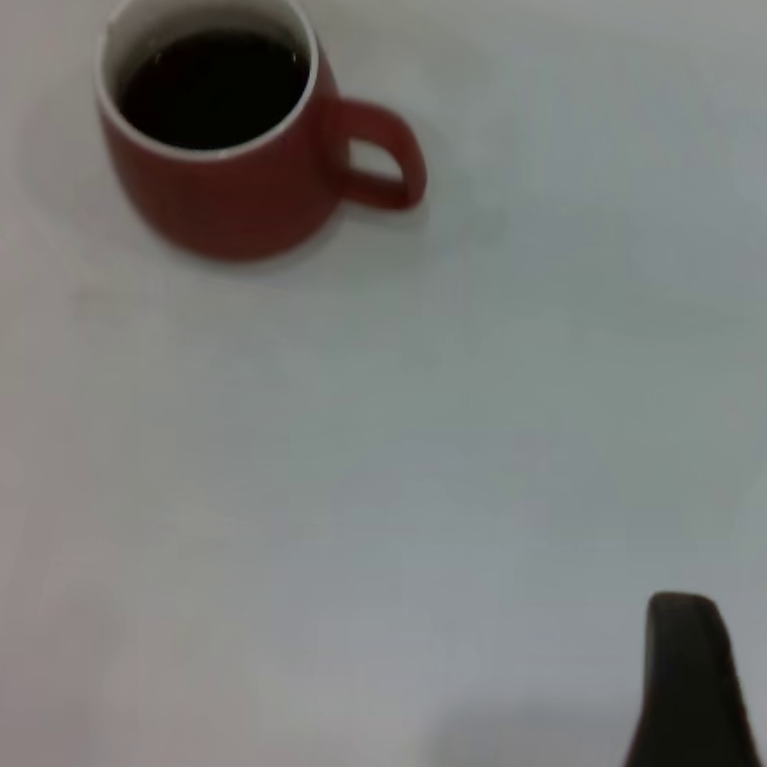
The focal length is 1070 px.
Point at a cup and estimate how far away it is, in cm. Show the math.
Position in the image: (215, 190)
Opposite edges: (109, 154), (331, 76)
Size in pixels = √((331 - 109)² + (154 - 76)²) = 235 px
Physical size ≈ 8.8 cm
Depth = focal length × physical size / size in pixels = 1070 × 8.8 / 235 = 40.1 cm
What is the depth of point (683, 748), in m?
0.093
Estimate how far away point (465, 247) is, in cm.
46.6
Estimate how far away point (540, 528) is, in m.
0.431
